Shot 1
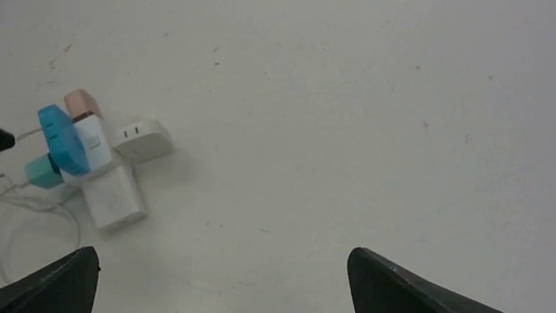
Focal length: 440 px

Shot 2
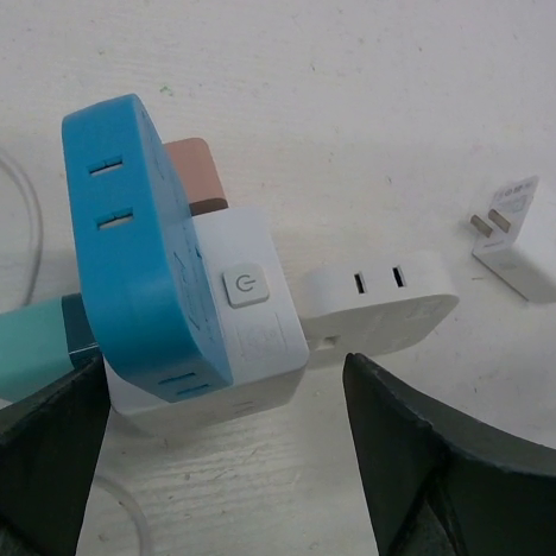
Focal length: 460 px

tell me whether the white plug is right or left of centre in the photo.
right
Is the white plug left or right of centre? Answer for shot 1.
left
